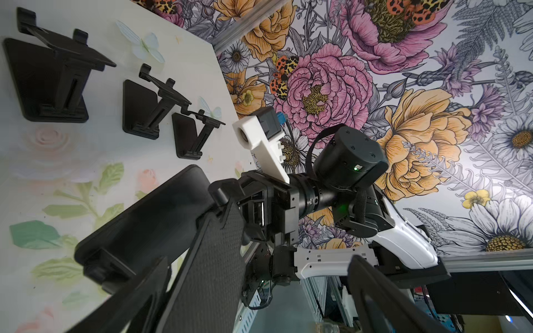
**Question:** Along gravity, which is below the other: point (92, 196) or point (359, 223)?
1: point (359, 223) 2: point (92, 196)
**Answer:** 2

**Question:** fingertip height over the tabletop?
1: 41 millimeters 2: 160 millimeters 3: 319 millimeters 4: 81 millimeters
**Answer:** 3

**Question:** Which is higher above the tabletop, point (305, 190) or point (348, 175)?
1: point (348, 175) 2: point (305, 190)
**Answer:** 1

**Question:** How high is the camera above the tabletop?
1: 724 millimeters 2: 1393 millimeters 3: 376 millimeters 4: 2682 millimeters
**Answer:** 3

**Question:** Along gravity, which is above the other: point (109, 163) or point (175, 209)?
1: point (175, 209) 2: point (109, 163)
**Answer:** 1

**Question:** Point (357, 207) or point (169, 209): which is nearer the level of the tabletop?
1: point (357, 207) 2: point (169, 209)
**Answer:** 2

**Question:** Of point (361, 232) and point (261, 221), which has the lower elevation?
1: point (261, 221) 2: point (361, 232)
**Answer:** 1

